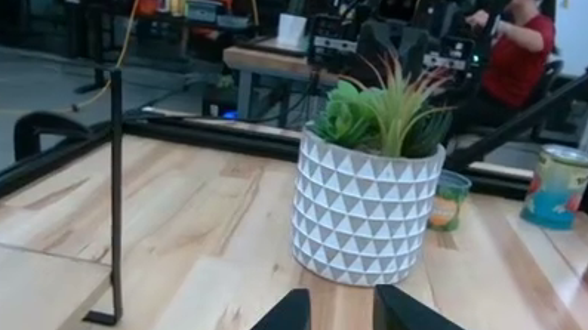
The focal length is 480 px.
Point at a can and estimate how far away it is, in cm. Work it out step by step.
Pixel: (566, 165)
Endpoints: (544, 227), (570, 148)
Apparent span = sqrt((570 - 544)^2 + (227 - 148)^2) = 83 px
Actual span ≈ 10.7 cm
Depth = focal length * actual span / apparent span = 480 * 10.7 / 83 = 61.9 cm
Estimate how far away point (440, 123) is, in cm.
40.3
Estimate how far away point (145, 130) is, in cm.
76.0
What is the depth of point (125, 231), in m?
0.477
